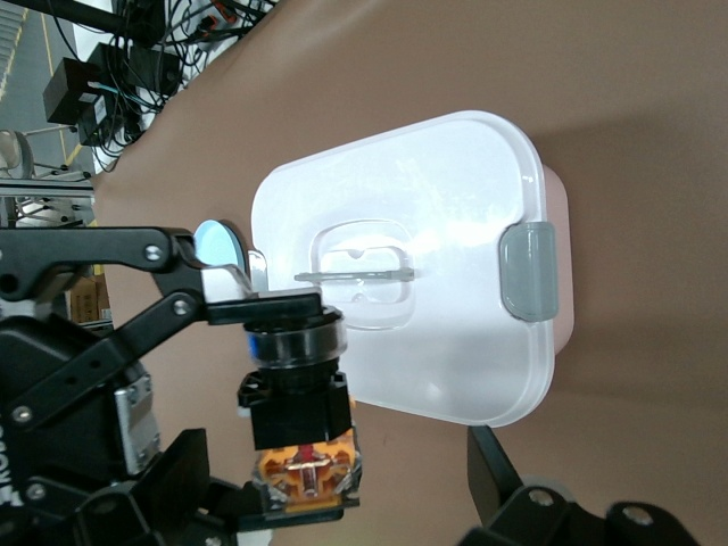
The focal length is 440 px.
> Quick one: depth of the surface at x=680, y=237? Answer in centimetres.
about 35.9 centimetres
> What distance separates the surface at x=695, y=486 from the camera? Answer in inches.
about 14.5 inches
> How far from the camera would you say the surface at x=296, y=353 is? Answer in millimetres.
about 181 millimetres
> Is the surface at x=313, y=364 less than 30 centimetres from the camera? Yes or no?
yes
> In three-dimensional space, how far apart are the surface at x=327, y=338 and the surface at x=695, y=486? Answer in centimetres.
about 37.7 centimetres
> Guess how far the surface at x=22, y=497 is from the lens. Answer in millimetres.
about 182 millimetres
